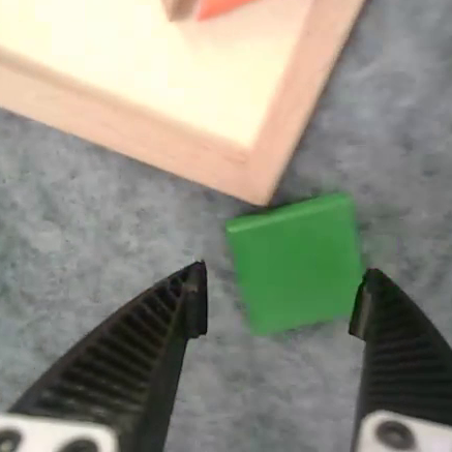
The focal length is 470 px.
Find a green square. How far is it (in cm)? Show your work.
Pixel: (297, 261)
Endpoints: (237, 277), (360, 251)
Size in pixels = sqrt((360 - 237)^2 + (277 - 251)^2) = 126 px
Actual size: about 3.4 cm
Distance = focal length * actual size / size in pixels = 470 * 3.4 / 126 = 12.7 cm
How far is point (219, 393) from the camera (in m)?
0.152
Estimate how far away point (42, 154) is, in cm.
12.6
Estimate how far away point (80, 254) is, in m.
0.136
